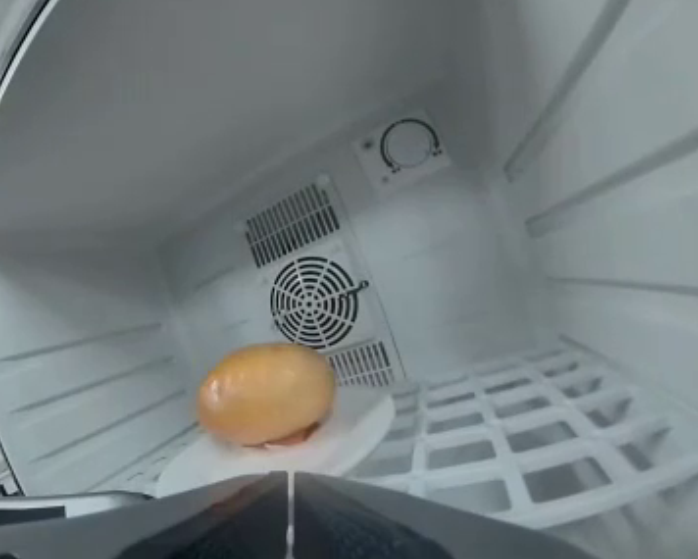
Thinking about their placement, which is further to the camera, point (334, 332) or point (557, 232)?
point (334, 332)

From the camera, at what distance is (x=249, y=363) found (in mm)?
153

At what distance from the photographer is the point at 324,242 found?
0.834 feet

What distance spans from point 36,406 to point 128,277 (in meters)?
0.160

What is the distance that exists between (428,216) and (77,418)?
0.325 m

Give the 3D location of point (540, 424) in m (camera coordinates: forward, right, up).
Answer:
(0.111, 0.085, -0.059)

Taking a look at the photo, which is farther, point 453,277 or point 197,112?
point 453,277

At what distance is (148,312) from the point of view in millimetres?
270

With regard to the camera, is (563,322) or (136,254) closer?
(563,322)

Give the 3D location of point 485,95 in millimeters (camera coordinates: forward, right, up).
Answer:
(170, 86, 114)

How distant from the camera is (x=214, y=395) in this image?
147mm

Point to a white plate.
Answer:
(365, 428)

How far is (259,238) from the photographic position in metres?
0.270

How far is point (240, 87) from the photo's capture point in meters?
0.162

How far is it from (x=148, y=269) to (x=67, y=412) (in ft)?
0.580

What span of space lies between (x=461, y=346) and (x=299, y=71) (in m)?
0.223

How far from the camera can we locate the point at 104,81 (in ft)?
0.358

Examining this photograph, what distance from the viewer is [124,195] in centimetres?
19.8
